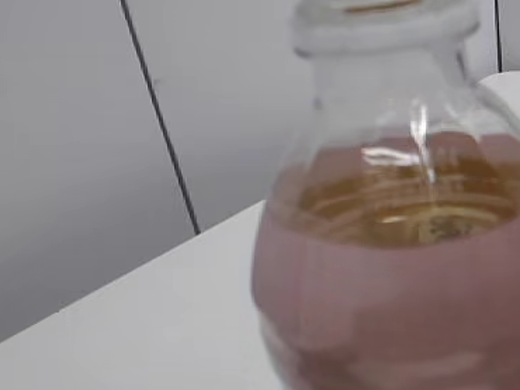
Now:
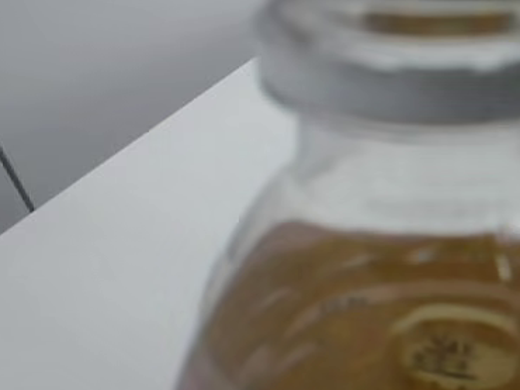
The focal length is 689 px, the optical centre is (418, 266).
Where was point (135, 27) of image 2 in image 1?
[297, 96]
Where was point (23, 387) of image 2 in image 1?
[179, 351]
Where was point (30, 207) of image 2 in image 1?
[195, 232]
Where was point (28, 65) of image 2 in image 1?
[212, 118]
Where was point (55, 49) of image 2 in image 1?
[234, 108]
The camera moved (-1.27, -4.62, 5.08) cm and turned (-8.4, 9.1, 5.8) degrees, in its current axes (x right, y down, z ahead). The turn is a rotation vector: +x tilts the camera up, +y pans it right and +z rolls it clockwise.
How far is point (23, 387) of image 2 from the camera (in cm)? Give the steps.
Same point in image 1: (179, 351)
Lens distortion: small
Without the rotation = (179, 351) rotated by (8.4, -9.1, -5.8) degrees = (57, 283)
Shift in y = 283 - 387 = -104 px
Pixels from centre = 283 - 266 = 17 px
Depth = (focal length · move down - pixels from centre · move ahead) / shift = (689 · (-4.62) - 17 · 5.08) / (-104) = (-3183.18 - 86.36) / (-104) = -3269.54 / (-104) = 31.4 cm
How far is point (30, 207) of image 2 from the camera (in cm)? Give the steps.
Same point in image 1: (195, 232)
Lens distortion: small
Without the rotation = (195, 232) rotated by (8.4, -9.1, -5.8) degrees = (54, 154)
Shift in y = 154 - 207 = -53 px
Pixels from centre = 154 - 266 = -112 px
Depth = (focal length · move down - pixels from centre · move ahead) / shift = (689 · (-4.62) - (-112) · 5.08) / (-53) = (-3183.18 - (-568.96)) / (-53) = -2614.22 / (-53) = 49.3 cm
